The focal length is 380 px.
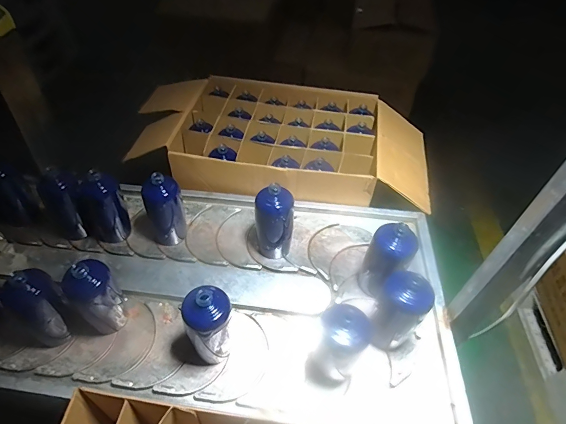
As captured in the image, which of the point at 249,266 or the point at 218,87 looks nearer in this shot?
the point at 249,266

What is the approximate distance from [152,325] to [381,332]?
0.446m

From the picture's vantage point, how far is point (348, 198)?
996 mm

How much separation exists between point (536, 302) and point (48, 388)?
1608mm

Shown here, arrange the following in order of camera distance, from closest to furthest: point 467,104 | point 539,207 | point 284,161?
point 539,207 < point 284,161 < point 467,104

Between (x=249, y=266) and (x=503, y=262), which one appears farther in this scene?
(x=249, y=266)

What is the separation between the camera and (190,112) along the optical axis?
3.546ft

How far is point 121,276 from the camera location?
0.818 metres

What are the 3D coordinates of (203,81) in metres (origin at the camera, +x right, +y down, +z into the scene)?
(-0.248, -0.407, 1.178)

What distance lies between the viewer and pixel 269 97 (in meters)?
1.173

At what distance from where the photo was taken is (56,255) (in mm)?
844

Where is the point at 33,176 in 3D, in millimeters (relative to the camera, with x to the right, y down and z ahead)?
(-617, -87, 902)

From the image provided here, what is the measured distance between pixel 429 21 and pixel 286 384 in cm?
175.1

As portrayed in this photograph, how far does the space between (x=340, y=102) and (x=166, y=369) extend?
87.8cm

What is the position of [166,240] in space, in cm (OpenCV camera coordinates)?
(-27.9, 6.9, 89.5)

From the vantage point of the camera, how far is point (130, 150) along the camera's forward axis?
106.4 centimetres

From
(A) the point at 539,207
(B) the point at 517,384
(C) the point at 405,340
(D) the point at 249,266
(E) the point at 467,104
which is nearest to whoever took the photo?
(A) the point at 539,207

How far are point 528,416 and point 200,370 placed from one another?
1233 mm

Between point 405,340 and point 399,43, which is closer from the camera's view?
point 405,340

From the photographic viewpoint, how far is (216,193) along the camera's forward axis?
3.357ft

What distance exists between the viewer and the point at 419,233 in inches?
38.16

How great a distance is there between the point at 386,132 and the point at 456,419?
713 mm

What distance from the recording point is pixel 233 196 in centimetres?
102.8
